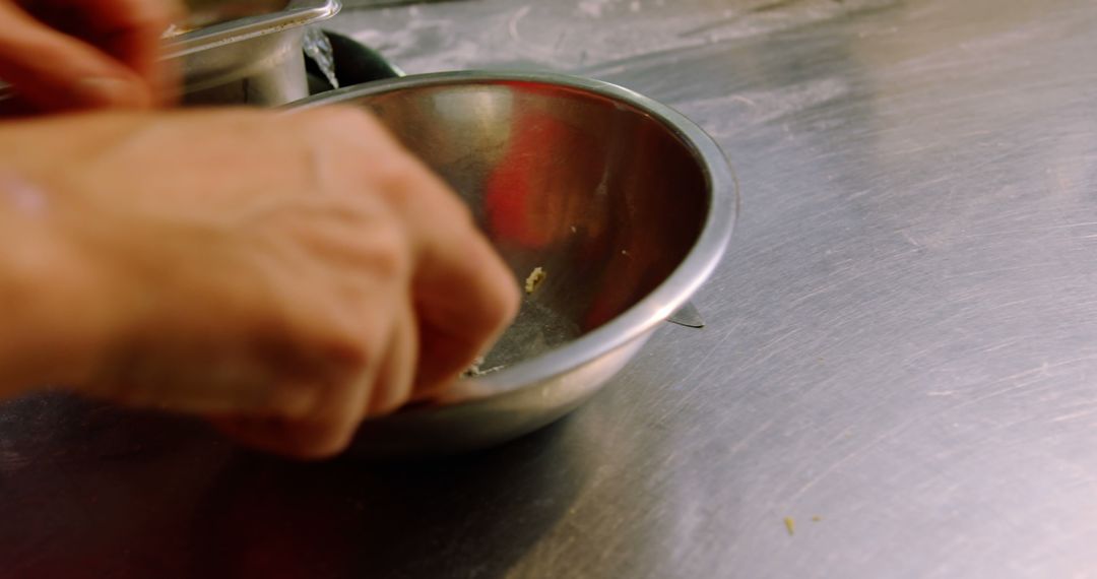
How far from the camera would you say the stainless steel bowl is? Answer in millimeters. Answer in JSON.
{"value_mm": 456}
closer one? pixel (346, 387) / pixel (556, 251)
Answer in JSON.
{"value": "pixel (346, 387)"}
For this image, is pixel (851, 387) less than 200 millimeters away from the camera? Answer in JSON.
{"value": false}
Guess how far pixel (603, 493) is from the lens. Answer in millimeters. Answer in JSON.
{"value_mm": 346}
